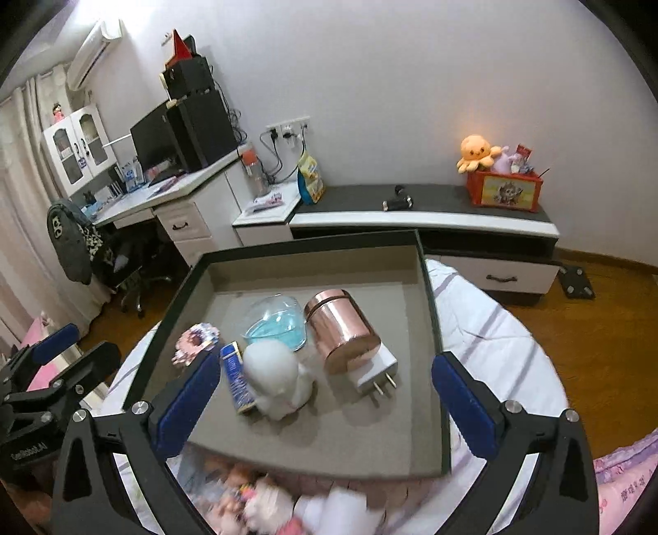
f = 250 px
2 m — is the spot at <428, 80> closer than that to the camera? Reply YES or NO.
YES

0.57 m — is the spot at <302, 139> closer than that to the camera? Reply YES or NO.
NO

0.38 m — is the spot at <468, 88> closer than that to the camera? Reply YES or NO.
NO

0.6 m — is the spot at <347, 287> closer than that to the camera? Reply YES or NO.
YES

